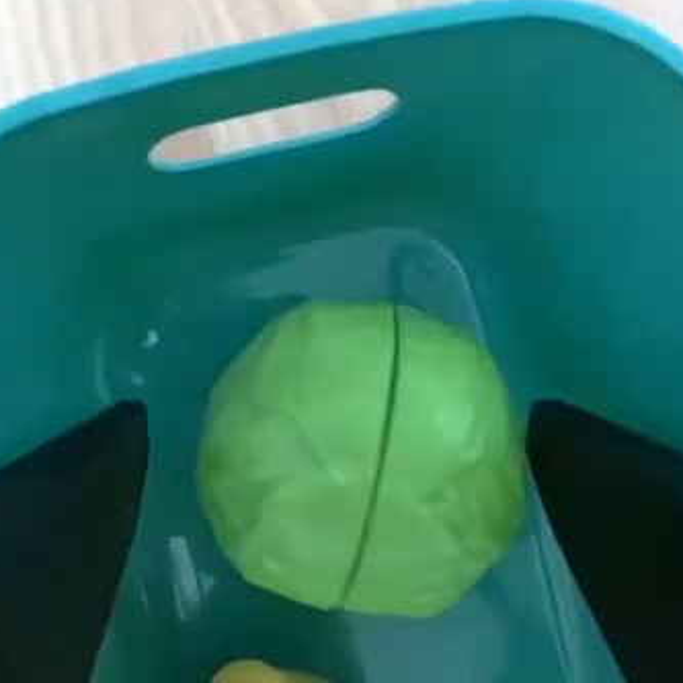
Looking through the camera, the lime-green ball is about 8.6 centimetres away.
